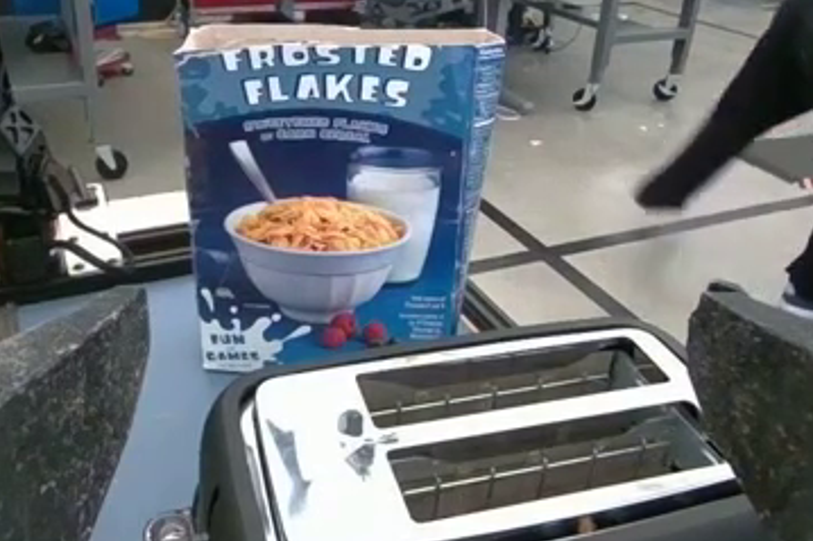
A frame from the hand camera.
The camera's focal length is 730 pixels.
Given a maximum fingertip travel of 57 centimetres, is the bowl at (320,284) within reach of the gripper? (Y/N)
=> Y
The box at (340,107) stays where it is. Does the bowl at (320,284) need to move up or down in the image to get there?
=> Up
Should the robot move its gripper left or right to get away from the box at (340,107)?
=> Right
